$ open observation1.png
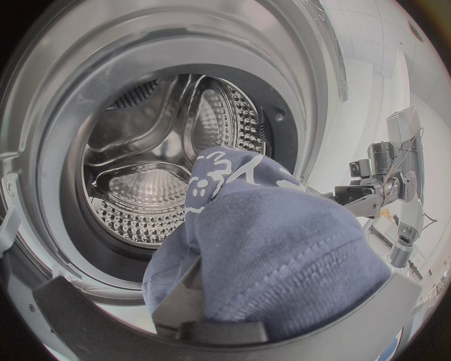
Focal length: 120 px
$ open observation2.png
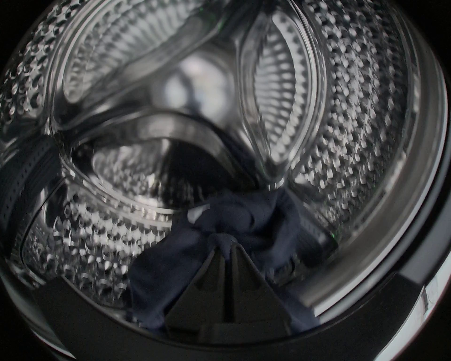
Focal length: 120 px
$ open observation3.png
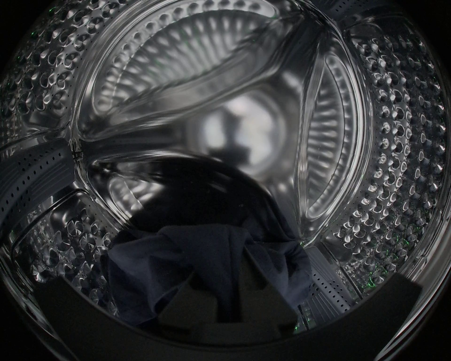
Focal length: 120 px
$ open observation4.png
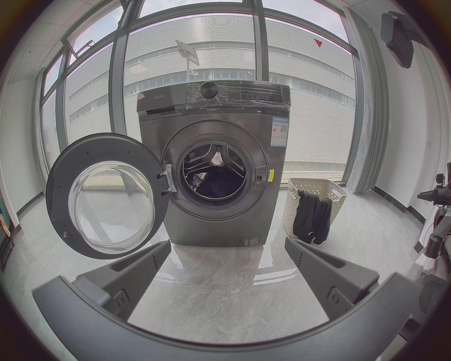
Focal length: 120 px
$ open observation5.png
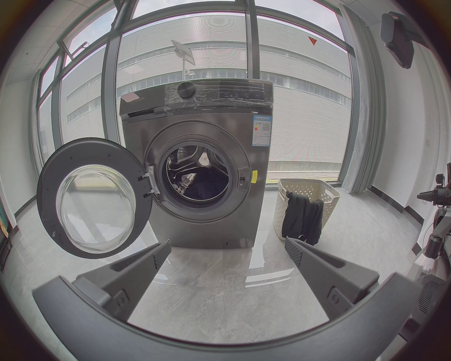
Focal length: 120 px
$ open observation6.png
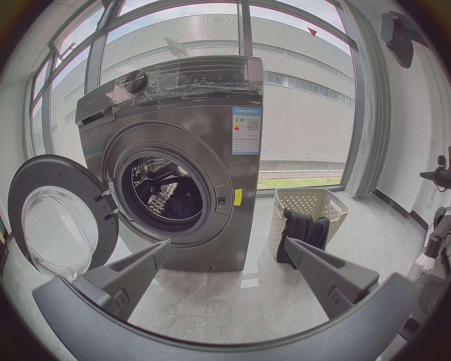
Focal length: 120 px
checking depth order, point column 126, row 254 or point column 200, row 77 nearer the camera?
point column 200, row 77
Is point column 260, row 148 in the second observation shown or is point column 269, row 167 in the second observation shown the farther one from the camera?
point column 269, row 167 in the second observation shown
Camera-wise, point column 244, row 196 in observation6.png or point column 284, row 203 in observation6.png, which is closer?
point column 244, row 196 in observation6.png
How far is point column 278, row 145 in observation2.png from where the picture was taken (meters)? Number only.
0.226
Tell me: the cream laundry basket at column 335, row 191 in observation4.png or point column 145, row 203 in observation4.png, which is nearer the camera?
point column 145, row 203 in observation4.png
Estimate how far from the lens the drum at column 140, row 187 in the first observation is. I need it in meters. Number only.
0.338
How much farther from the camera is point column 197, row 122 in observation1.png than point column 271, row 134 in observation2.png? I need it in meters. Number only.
0.138
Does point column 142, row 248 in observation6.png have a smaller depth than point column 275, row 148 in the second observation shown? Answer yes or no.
no
